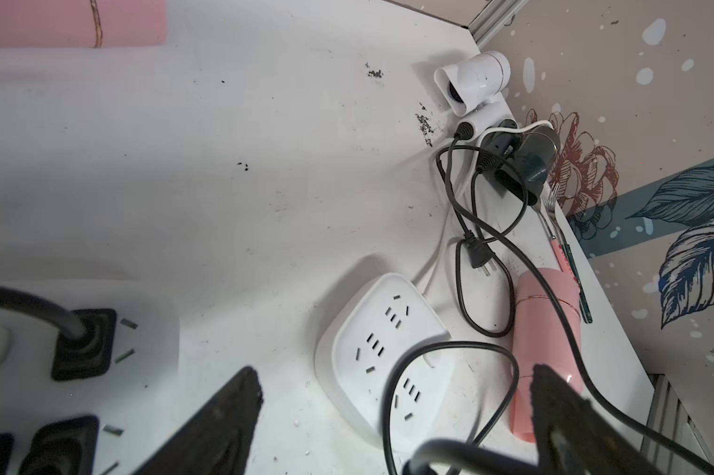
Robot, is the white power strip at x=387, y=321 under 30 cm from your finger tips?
yes
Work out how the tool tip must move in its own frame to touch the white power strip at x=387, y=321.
left by 0.4 cm, down by 9.7 cm and forward by 11.4 cm
